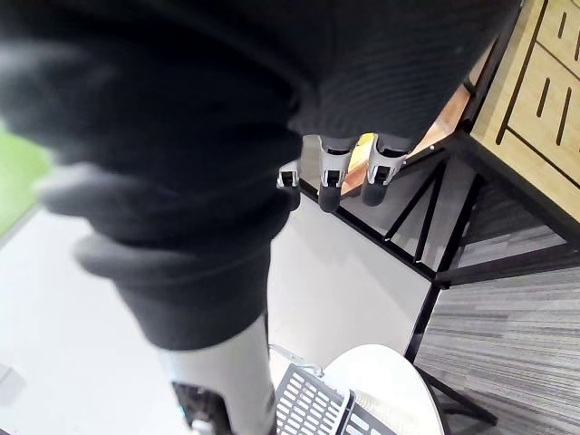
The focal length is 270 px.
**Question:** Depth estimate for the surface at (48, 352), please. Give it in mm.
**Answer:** Approximately 731 millimeters

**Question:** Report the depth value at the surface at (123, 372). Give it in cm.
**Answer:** Approximately 76 centimeters

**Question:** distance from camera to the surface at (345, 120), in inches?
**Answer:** Approximately 3 inches

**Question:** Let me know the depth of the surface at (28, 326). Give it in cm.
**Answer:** Approximately 74 centimeters

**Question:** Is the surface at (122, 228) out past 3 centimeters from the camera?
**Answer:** Yes

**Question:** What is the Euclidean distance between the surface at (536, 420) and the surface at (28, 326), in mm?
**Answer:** Approximately 1257 millimeters

